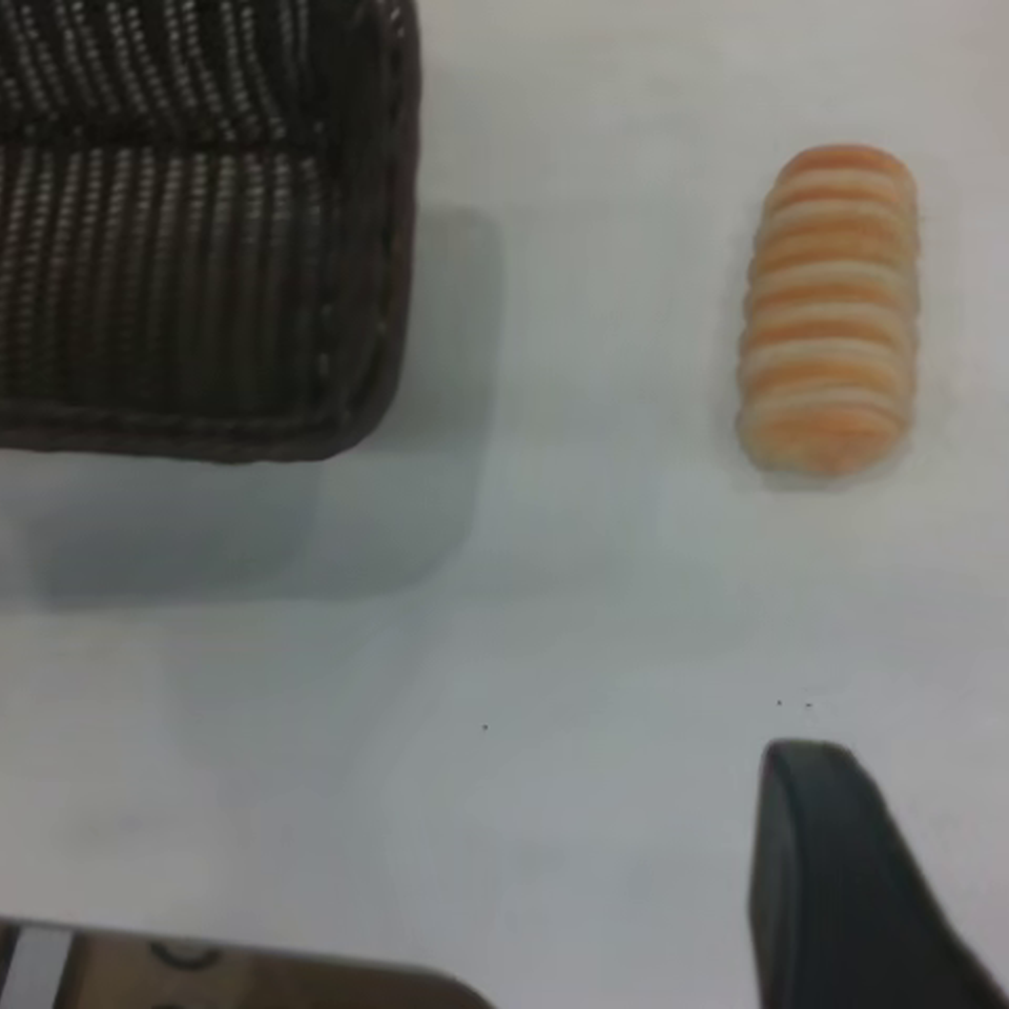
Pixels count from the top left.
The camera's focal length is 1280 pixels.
What would you say the width of the bread is? Answer: 65mm
